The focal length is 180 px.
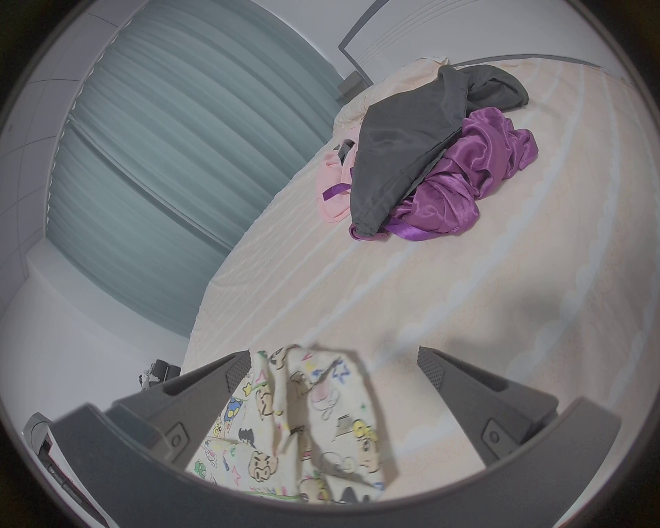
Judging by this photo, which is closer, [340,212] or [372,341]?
[372,341]

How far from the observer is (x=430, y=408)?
9.8 cm

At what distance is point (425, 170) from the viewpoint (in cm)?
18.0

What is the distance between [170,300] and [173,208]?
1.054 metres

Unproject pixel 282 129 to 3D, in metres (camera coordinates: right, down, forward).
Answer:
(-0.360, -1.041, 1.143)

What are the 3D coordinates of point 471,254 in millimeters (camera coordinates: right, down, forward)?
(130, -10, 137)

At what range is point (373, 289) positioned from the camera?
0.199 m

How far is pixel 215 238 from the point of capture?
141.6 cm

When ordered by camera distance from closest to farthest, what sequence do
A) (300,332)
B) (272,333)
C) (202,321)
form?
1. (300,332)
2. (272,333)
3. (202,321)

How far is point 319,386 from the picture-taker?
0.552 feet

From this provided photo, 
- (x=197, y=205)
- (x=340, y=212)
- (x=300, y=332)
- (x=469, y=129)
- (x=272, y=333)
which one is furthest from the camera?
(x=197, y=205)

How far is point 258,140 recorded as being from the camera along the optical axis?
1.138 metres

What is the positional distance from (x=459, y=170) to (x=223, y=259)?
70.33 inches

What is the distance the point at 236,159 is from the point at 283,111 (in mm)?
513

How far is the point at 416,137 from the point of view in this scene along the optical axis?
0.191m

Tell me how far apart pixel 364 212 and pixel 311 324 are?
0.161 m

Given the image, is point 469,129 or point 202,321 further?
point 202,321

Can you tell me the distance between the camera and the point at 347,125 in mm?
844

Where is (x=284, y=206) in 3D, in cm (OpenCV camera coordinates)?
(-20.2, -25.9, 75.9)

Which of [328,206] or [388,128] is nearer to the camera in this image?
[388,128]

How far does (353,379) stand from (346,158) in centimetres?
36.7

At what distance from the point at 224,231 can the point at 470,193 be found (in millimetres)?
1668

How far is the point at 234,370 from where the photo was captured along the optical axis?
0.073 m
